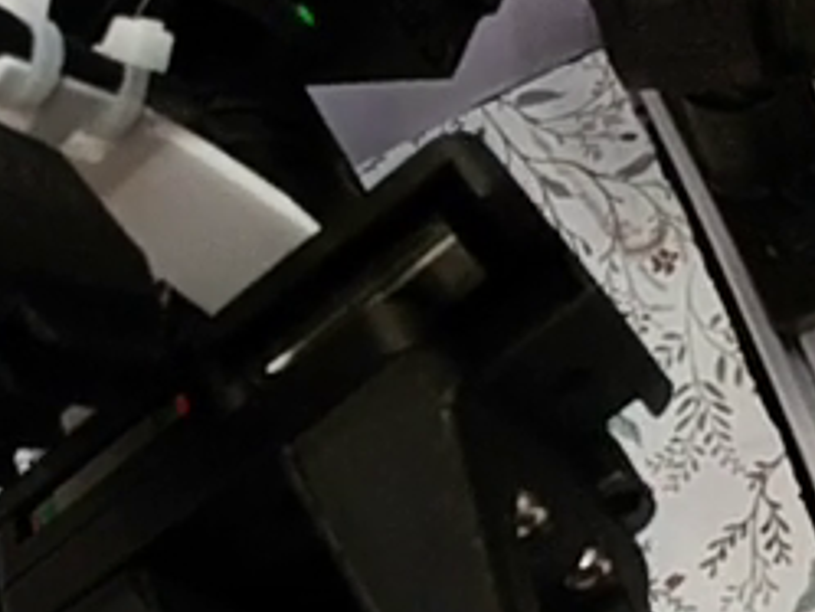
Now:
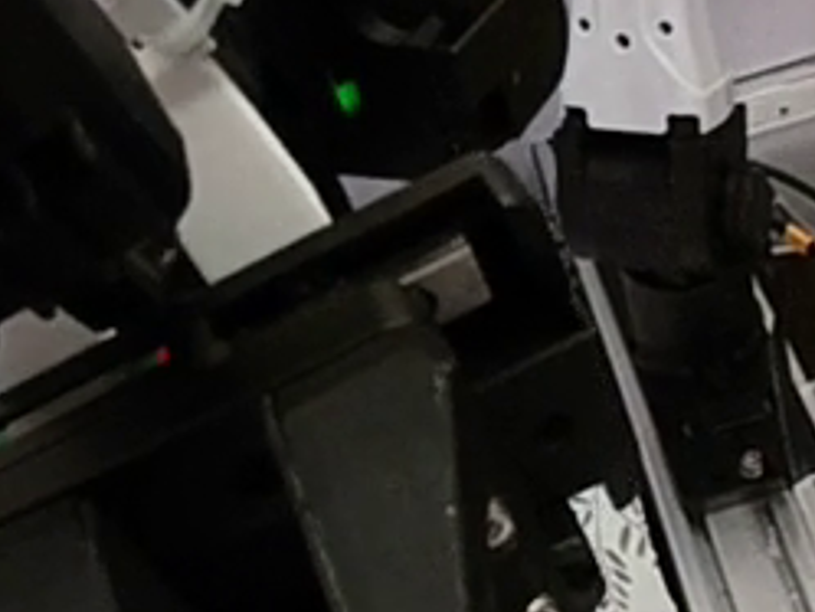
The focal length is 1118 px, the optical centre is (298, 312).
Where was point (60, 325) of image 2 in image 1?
moved
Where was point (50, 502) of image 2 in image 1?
moved
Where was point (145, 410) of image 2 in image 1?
moved
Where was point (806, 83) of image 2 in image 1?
out of view
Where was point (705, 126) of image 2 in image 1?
out of view
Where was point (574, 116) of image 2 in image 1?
out of view
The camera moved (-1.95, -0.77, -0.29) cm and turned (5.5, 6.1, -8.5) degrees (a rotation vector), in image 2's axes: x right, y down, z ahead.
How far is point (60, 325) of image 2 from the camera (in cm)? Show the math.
In image 1: it moved, so can't triangulate
Depth by eye ≈ 14.1 cm
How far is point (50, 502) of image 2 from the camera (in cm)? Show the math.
In image 1: it moved, so can't triangulate
Depth by eye ≈ 12.7 cm
